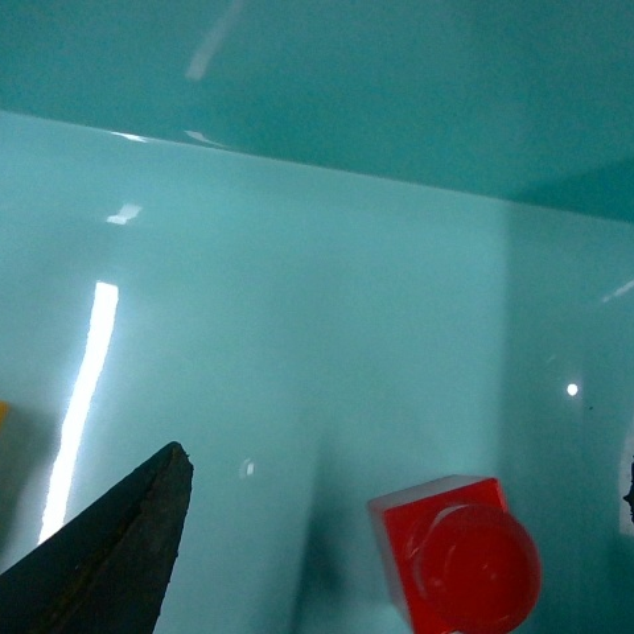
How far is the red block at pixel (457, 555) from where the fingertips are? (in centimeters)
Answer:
2.9
